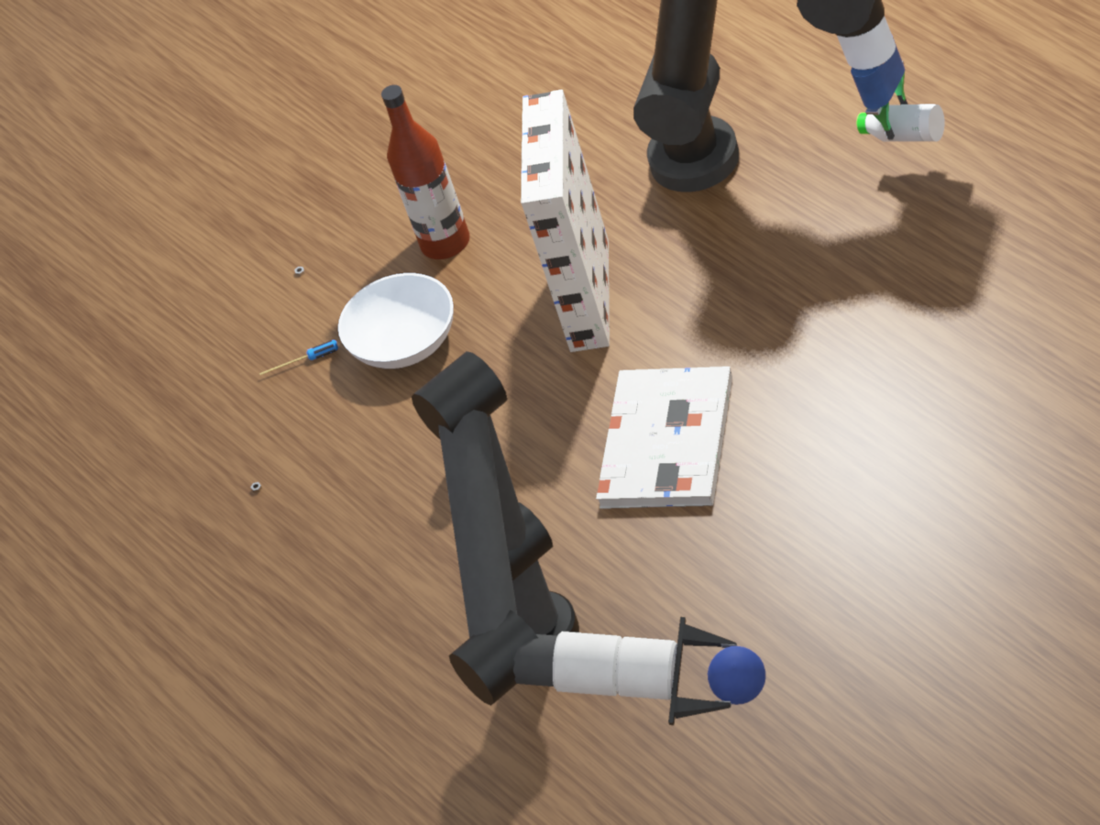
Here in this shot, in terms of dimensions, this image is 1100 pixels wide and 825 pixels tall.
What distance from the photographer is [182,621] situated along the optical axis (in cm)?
422.1

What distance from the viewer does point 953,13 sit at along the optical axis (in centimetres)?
466.7

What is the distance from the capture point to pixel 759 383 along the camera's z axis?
4267mm

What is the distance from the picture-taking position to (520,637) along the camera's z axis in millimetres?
3588

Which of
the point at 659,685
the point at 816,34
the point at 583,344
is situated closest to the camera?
the point at 659,685

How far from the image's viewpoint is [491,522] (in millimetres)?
3634

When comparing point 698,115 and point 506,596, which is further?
point 698,115

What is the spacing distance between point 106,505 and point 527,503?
2.026 feet

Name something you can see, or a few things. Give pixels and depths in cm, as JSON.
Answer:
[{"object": "screwdriver", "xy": [313, 353], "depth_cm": 448.0}, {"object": "box", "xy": [565, 220], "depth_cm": 419.2}]

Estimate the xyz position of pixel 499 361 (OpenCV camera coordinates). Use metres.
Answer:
(-0.072, -0.072, 4.406)

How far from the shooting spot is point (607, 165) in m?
4.620

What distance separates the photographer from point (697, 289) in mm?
4412

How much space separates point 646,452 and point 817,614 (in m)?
0.365

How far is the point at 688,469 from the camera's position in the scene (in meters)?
4.166

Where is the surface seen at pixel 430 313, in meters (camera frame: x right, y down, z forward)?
(-0.171, -0.143, 4.485)

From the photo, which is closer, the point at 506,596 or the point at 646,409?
the point at 506,596

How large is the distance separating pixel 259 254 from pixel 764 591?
1.060 metres

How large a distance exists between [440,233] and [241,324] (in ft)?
1.061
